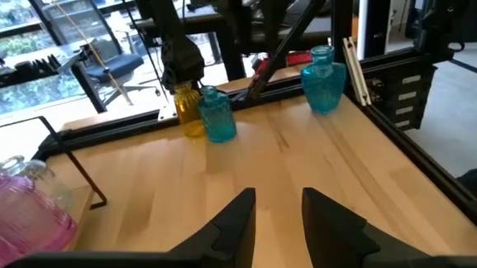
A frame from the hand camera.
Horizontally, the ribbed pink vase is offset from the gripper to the left.
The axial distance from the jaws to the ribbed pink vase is 16.8 cm.
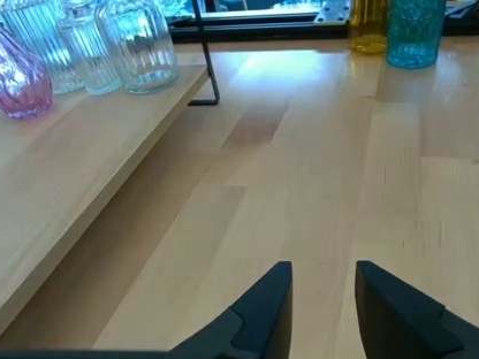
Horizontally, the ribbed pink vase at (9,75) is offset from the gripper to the left.
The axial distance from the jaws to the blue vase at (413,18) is 37.8 cm.
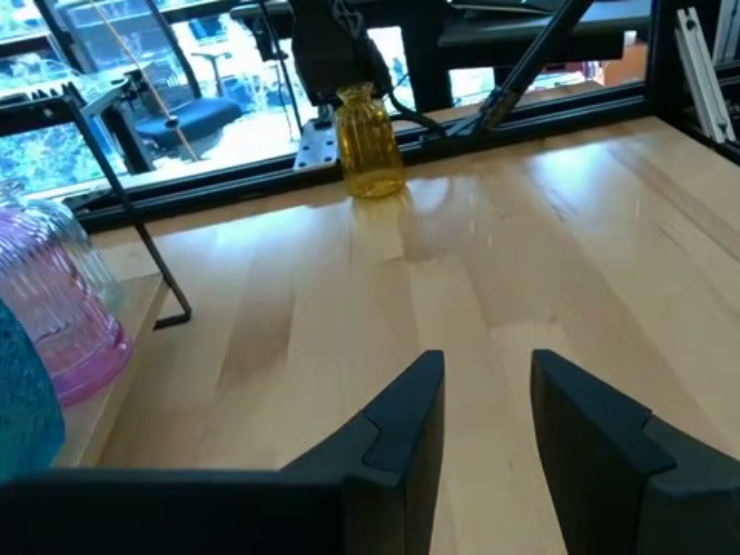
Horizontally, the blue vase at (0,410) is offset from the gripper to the left.
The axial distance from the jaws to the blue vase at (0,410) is 8.6 cm.
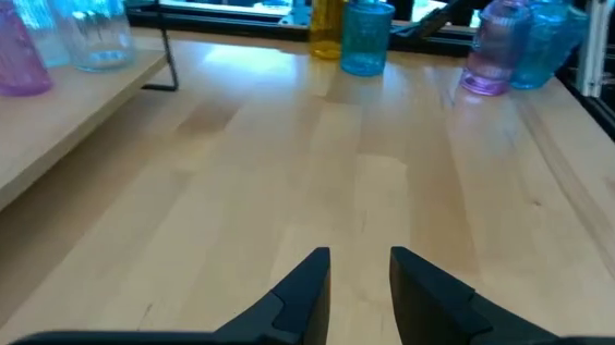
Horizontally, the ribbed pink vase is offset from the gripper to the left.
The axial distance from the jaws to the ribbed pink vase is 21.4 cm.
